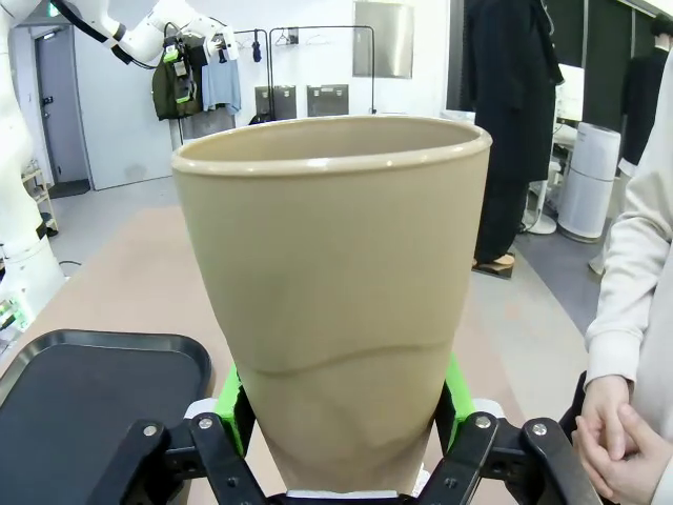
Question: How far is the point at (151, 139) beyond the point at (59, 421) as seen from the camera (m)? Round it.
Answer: ~3.3 m

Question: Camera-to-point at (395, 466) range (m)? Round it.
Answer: ~0.1 m

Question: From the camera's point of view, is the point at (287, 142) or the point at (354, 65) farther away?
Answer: The point at (354, 65)

